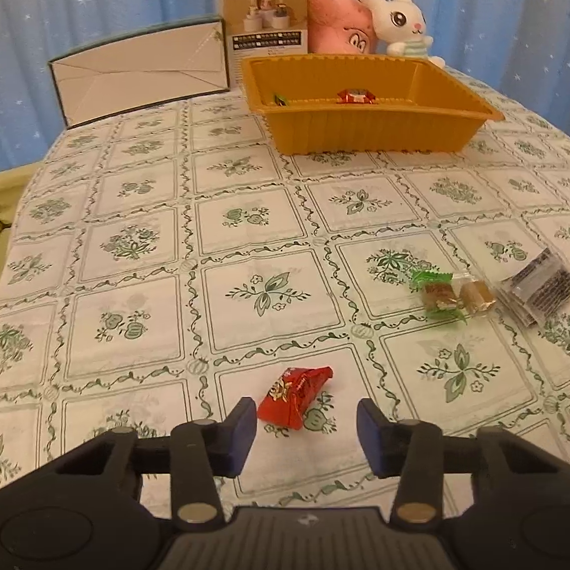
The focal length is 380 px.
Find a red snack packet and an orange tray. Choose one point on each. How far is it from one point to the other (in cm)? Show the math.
Red snack packet: at (296, 402), depth ≈ 18.3 cm
Orange tray: at (367, 130), depth ≈ 34.3 cm
Offset across the image ≈ 24.0 cm
Depth offset = 34.3 − 18.3 = 16.0 cm
Total distance = √(offset across the image² + depth offset²) = √(24.0² + 16.0²) = 28.8 cm
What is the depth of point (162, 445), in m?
0.088
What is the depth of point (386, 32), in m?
0.491
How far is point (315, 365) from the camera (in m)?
0.220
